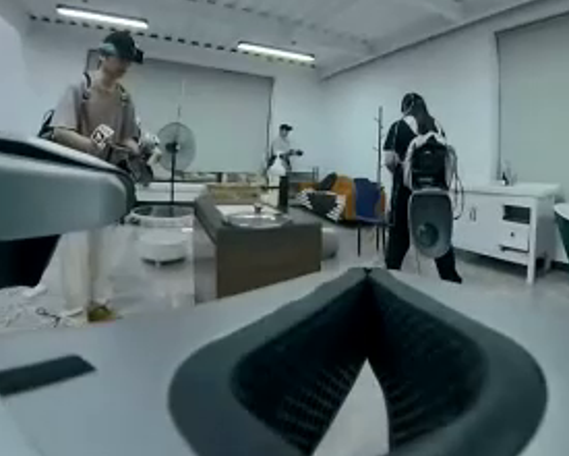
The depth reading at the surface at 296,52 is 13.7 ft.
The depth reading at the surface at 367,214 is 10.9 ft.
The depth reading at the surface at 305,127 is 17.5 ft.
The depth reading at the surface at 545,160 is 7.7 ft.
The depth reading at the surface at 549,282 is 7.0 ft.
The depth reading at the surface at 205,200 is 6.5 ft.
